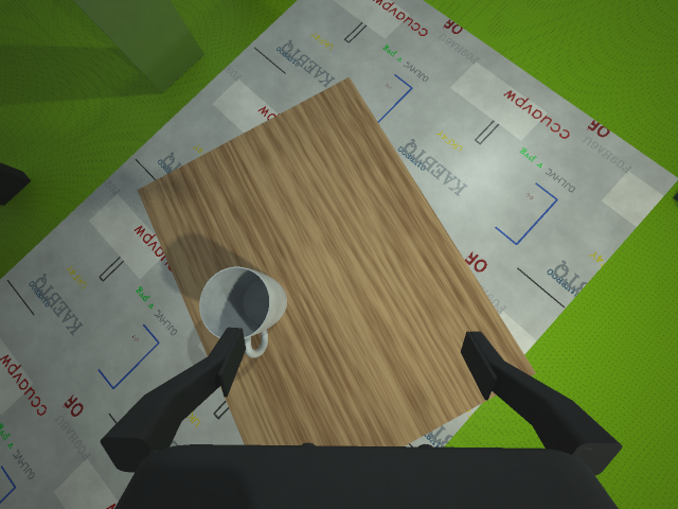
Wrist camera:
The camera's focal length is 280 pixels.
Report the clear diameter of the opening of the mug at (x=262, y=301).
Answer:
9 centimeters
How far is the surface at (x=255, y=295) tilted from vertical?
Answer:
90°
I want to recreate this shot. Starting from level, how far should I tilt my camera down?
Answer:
80°
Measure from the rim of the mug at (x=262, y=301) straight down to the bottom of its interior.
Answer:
11 centimeters
